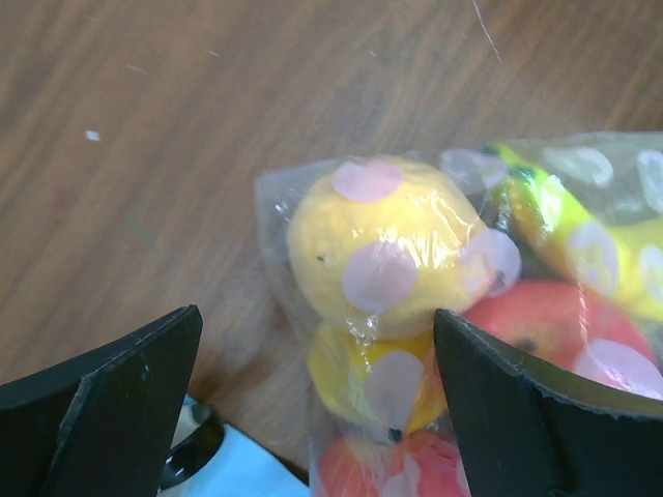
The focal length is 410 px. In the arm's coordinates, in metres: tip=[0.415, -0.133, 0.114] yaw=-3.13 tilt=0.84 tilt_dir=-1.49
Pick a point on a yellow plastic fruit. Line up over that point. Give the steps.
Yellow plastic fruit: pixel (380, 382)
Spot straight below the gripper: (316, 317)
Error right in the image ≈ 0.025 m
Error up in the image ≈ -0.024 m
Image right, in the arm's axes = (cos(yaw), sin(yaw)) = (cos(-3.13), sin(-3.13)) = (-1.000, -0.012)
Image up, in the arm's axes = (-sin(yaw), cos(yaw)) = (0.012, -1.000)
Move = error right · image right + error up · image up = 0.025 · (-1.000, -0.012) + (-0.024) · (0.012, -1.000) = (-0.025, 0.024) m
Goal = tip + move = (0.415, -0.133) + (-0.025, 0.024) = (0.390, -0.109) m
Length of the move = √((-0.025)² + 0.024²) = 0.035 m
Lined up already (within 0.02 m)? 0.035 ≥ 0.02, so no
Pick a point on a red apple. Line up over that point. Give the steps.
Red apple: pixel (546, 318)
Spot straight below the gripper: (316, 317)
Error right in the image ≈ 0.084 m
Error up in the image ≈ 0.001 m
Image right, in the arm's axes = (cos(yaw), sin(yaw)) = (cos(-3.13), sin(-3.13)) = (-1.000, -0.012)
Image up, in the arm's axes = (-sin(yaw), cos(yaw)) = (0.012, -1.000)
Move = error right · image right + error up · image up = 0.084 · (-1.000, -0.012) + 0.001 · (0.012, -1.000) = (-0.084, -0.002) m
Goal = tip + move = (0.415, -0.133) + (-0.084, -0.002) = (0.331, -0.135) m
Length of the move = √((-0.084)² + (-0.002)²) = 0.084 m
Lined up already (within 0.02 m)? 0.084 ≥ 0.02, so no
